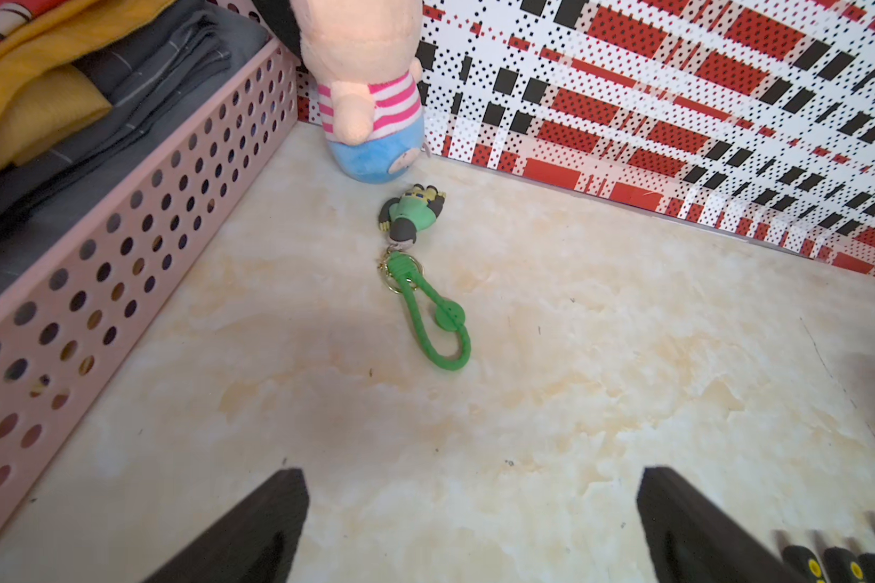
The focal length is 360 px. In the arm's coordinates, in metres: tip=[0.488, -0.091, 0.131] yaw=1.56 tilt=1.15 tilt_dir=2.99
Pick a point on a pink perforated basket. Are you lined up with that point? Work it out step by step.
Pink perforated basket: pixel (58, 334)
Where the gripper would land if lowered straight down: (404, 534)
Error right in the image ≈ -0.155 m
Error up in the image ≈ 0.056 m
Image right, in the arm's axes = (cos(yaw), sin(yaw)) = (cos(1.56), sin(1.56)) = (0.011, 1.000)
Image up, in the arm's axes = (-sin(yaw), cos(yaw)) = (-1.000, 0.011)
Move = error right * image right + error up * image up = -0.155 * (0.011, 1.000) + 0.056 * (-1.000, 0.011) = (-0.058, -0.154) m
Target = tip + move = (0.488, -0.091) + (-0.058, -0.154) = (0.430, -0.245) m
Length of the move = sqrt((-0.058)^2 + (-0.154)^2) = 0.165 m
Lined up (within 0.02 m)? 0.165 >= 0.02, so no
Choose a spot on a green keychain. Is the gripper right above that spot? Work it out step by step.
Green keychain: pixel (410, 212)
Where the gripper would land if lowered straight down: (404, 534)
Error right in the image ≈ -0.021 m
Error up in the image ≈ 0.193 m
Image right, in the arm's axes = (cos(yaw), sin(yaw)) = (cos(1.56), sin(1.56)) = (0.011, 1.000)
Image up, in the arm's axes = (-sin(yaw), cos(yaw)) = (-1.000, 0.011)
Move = error right * image right + error up * image up = -0.021 * (0.011, 1.000) + 0.193 * (-1.000, 0.011) = (-0.193, -0.019) m
Target = tip + move = (0.488, -0.091) + (-0.193, -0.019) = (0.295, -0.110) m
Length of the move = sqrt((-0.193)^2 + (-0.019)^2) = 0.194 m
Lined up (within 0.02 m)? 0.194 >= 0.02, so no
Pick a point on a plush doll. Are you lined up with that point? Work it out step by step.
Plush doll: pixel (343, 15)
Where the gripper would land if lowered straight down: (404, 534)
Error right in the image ≈ -0.077 m
Error up in the image ≈ 0.214 m
Image right, in the arm's axes = (cos(yaw), sin(yaw)) = (cos(1.56), sin(1.56)) = (0.011, 1.000)
Image up, in the arm's axes = (-sin(yaw), cos(yaw)) = (-1.000, 0.011)
Move = error right * image right + error up * image up = -0.077 * (0.011, 1.000) + 0.214 * (-1.000, 0.011) = (-0.215, -0.075) m
Target = tip + move = (0.488, -0.091) + (-0.215, -0.075) = (0.273, -0.166) m
Length of the move = sqrt((-0.215)^2 + (-0.075)^2) = 0.228 m
Lined up (within 0.02 m)? 0.228 >= 0.02, so no
